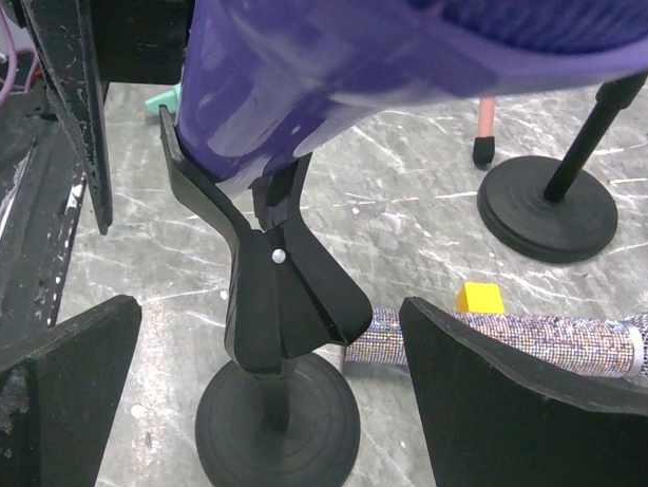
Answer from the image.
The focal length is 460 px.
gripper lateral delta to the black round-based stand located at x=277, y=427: Right 0.1 cm.
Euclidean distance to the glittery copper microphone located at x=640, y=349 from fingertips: 27.8 cm.
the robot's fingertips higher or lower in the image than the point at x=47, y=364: Higher.
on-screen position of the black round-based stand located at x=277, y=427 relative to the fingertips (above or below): Below.
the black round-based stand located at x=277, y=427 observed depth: 30.4 cm.
